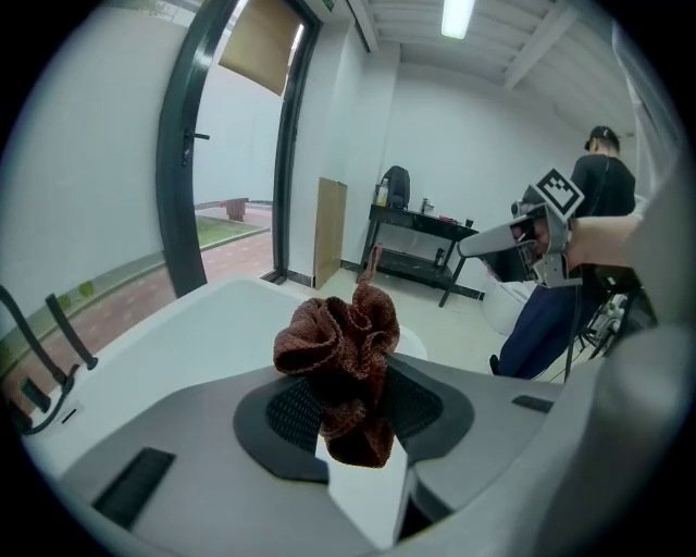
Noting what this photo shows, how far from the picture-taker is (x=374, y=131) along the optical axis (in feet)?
4.225

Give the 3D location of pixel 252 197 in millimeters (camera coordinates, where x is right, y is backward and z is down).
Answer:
(-636, -949, -533)

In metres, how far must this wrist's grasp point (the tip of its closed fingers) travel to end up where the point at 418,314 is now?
1.453

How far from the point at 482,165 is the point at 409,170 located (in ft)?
2.593

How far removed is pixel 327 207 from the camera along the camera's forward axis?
1.310m

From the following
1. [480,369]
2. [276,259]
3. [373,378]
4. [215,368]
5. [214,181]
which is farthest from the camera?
[276,259]

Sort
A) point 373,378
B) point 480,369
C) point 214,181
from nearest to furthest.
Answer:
point 373,378, point 214,181, point 480,369

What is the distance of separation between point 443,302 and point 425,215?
892 mm

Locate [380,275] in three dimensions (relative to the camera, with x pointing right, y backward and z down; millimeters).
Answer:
(382, -1916, -12)

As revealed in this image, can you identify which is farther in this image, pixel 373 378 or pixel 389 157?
pixel 389 157

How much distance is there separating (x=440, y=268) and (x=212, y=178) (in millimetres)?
1959

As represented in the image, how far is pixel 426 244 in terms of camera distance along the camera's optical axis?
1.684 m

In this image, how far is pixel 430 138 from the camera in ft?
4.156

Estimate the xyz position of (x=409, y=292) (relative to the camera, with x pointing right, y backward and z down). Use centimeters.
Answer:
(66.5, -170.3, 16.6)

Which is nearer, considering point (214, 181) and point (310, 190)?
point (214, 181)

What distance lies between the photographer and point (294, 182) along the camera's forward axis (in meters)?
1.174

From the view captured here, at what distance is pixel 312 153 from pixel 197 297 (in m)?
1.198

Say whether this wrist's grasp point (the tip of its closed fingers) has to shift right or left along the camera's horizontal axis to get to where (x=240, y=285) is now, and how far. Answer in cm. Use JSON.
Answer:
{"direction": "left", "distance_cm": 39.2}

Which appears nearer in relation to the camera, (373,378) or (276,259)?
(373,378)

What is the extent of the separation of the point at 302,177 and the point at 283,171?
0.161 metres

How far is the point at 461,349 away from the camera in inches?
42.55

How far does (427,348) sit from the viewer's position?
42.34 inches

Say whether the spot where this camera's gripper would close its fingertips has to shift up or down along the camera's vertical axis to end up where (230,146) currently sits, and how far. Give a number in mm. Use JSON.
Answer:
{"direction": "up", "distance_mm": 780}

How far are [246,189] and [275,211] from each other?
12.80 inches

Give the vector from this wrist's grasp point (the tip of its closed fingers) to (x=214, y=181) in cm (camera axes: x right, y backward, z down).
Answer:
(-72.1, -55.2, -56.7)

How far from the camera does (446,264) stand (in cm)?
163.7

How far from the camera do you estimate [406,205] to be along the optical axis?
1529 mm
